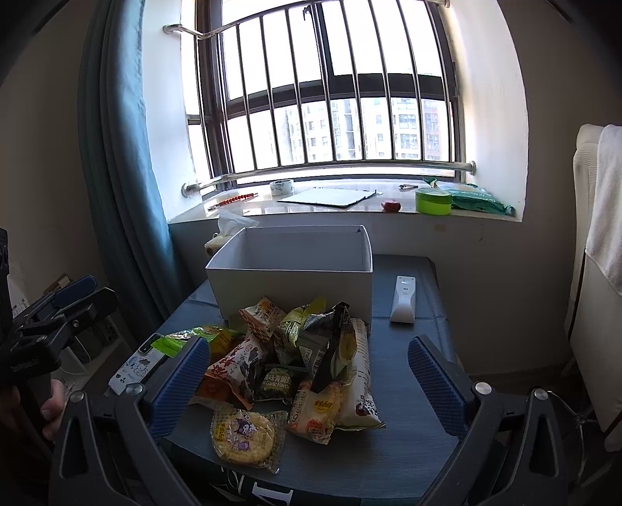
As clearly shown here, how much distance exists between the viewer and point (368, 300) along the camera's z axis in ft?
1.17

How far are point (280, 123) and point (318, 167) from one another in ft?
0.90

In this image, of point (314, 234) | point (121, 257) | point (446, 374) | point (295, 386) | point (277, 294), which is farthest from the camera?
point (121, 257)

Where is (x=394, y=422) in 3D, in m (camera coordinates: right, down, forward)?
(0.110, 0.191, 0.242)

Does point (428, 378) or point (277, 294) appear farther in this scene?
point (277, 294)

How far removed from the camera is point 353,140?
2.941 ft

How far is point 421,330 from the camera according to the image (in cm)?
37.1

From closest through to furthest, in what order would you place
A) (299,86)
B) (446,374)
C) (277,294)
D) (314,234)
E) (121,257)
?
(446,374) < (277,294) < (314,234) < (121,257) < (299,86)

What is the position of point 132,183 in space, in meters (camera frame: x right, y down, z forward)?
(-0.553, -0.272, 0.577)

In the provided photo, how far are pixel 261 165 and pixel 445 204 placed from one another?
85.9 centimetres

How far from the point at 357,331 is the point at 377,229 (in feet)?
1.20

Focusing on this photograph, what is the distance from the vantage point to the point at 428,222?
55.3 centimetres

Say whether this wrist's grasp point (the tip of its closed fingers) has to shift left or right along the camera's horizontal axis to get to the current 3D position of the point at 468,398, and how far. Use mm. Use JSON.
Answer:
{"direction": "right", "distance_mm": 52}

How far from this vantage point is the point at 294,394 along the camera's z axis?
0.908 feet

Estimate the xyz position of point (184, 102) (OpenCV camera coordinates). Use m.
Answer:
(-0.563, -0.766, 0.796)

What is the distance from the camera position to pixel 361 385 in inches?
9.71

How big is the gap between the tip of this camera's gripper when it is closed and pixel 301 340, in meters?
0.14

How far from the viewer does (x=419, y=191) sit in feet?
1.79

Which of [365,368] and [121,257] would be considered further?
[121,257]

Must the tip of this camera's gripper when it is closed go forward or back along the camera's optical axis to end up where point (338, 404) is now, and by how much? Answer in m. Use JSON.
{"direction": "forward", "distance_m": 0.094}

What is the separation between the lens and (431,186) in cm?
78.7

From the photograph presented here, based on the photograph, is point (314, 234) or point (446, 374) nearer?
point (446, 374)

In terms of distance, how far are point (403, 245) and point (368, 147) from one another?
1.752ft

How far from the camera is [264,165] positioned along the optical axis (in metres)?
1.06

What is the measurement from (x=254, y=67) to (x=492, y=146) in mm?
1063

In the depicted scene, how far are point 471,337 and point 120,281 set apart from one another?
136.8 cm

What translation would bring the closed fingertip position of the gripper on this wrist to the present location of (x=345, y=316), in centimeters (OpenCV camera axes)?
(4.0, 1.2, 11.7)
